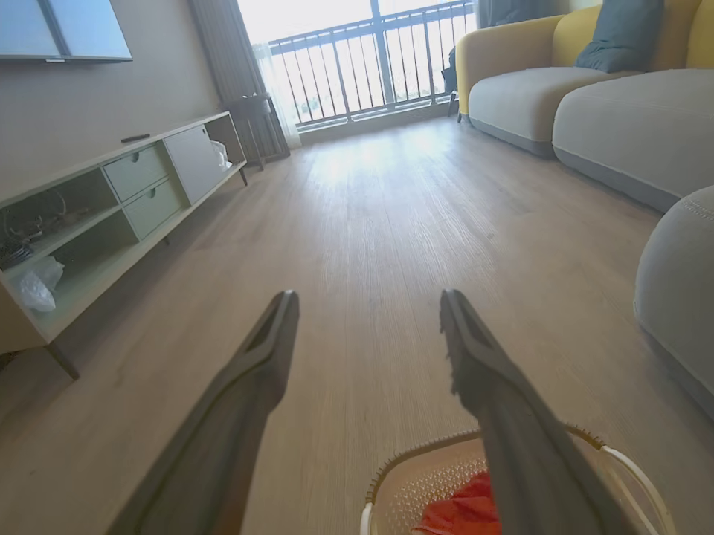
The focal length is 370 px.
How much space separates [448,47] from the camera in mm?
3238

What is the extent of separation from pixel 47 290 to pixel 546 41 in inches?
112.71

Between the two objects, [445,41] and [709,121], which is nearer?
[709,121]

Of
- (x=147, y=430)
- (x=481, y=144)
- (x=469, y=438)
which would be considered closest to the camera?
(x=469, y=438)

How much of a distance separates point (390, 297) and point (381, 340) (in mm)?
175

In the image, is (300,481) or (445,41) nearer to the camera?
(300,481)

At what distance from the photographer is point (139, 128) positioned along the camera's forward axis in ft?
6.743

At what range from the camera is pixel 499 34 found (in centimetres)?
231.3

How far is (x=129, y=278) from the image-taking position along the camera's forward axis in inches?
63.90

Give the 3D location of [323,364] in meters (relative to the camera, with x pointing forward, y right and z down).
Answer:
(0.896, -0.079, 0.233)

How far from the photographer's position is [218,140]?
7.749ft

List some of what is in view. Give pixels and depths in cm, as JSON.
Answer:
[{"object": "basket", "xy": [421, 464], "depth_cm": 47.5}]

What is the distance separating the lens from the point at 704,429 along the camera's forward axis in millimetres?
540

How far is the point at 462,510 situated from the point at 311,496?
0.900ft

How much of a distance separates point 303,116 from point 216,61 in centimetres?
83.6

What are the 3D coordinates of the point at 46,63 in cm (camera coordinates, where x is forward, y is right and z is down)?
(150.1, -128.2, -84.2)

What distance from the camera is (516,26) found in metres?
2.260

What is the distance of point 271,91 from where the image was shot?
10.108 ft
